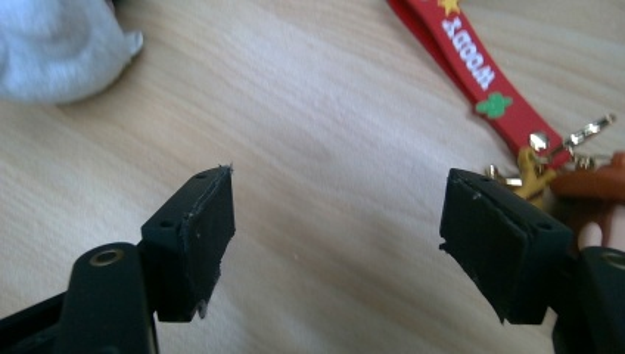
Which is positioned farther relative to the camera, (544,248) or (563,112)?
(563,112)

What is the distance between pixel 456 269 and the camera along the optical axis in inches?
4.84

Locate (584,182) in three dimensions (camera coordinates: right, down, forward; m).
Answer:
(0.094, 0.002, 0.110)

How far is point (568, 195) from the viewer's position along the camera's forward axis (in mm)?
117

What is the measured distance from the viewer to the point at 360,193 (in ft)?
0.423

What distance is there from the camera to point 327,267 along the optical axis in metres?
0.122

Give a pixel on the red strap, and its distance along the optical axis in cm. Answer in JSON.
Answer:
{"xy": [472, 67], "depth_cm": 13.3}

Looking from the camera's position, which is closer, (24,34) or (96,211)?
(24,34)

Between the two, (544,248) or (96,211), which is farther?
(96,211)

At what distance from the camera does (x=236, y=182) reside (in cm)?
12.9

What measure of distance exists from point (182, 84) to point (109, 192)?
0.053 m

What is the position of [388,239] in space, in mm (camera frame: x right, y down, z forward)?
(30, 25, 125)

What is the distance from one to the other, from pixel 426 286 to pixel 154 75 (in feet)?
0.468

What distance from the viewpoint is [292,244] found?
124 mm

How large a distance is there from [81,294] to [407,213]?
0.350ft

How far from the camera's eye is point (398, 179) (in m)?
0.131

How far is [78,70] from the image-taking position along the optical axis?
0.362 ft

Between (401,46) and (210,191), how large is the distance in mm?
110
